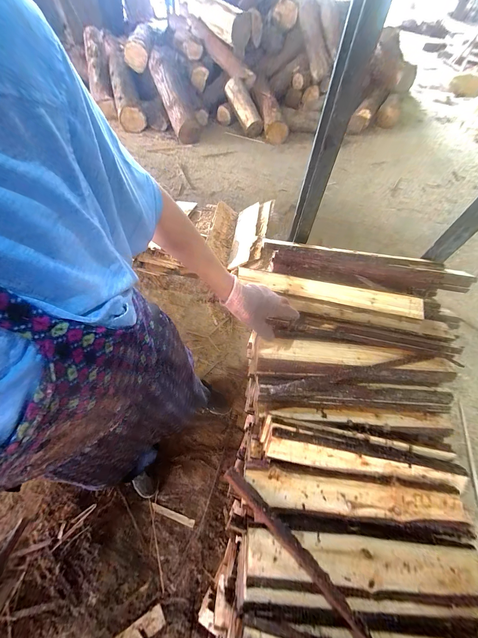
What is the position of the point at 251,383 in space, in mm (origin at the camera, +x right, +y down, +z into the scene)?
(43, 222, 843)

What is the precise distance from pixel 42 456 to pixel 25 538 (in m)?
1.197

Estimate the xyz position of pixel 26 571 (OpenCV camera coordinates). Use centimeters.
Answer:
(-79.1, 93.8, 91.8)

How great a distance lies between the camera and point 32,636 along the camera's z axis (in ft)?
2.786

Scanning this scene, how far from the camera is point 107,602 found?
0.895m

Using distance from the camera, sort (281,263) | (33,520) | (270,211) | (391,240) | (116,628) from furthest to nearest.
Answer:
(391,240)
(270,211)
(33,520)
(116,628)
(281,263)

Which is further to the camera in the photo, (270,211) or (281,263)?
(270,211)

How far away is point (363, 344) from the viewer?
2.052 feet

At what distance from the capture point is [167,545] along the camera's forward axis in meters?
0.993

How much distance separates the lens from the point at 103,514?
1.003 m

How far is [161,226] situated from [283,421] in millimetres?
479

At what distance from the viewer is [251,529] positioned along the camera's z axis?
49.5 cm

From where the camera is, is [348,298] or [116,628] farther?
[116,628]

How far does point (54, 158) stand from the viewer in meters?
0.164

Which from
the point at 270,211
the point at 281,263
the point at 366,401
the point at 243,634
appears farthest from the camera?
the point at 270,211

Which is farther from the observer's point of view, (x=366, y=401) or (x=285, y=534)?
(x=366, y=401)

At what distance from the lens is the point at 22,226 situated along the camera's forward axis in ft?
0.494

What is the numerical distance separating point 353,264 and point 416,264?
174 millimetres

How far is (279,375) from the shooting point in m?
0.608

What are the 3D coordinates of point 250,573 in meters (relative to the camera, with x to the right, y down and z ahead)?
(0.020, 0.457, 0.444)

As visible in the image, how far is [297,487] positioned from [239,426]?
0.744 metres

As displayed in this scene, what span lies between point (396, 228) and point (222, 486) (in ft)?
7.362

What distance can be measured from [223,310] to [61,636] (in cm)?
146.5
